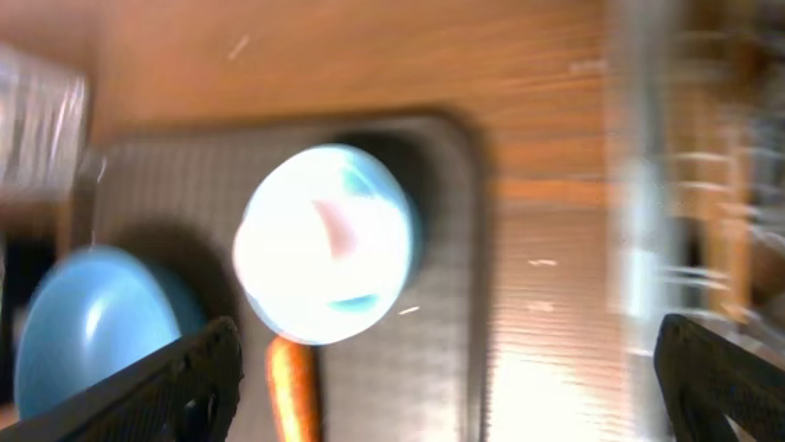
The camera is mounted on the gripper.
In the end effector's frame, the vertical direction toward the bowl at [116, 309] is down.
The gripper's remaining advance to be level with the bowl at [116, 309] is 25 cm.
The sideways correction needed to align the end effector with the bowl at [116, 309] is 29 cm to the left.
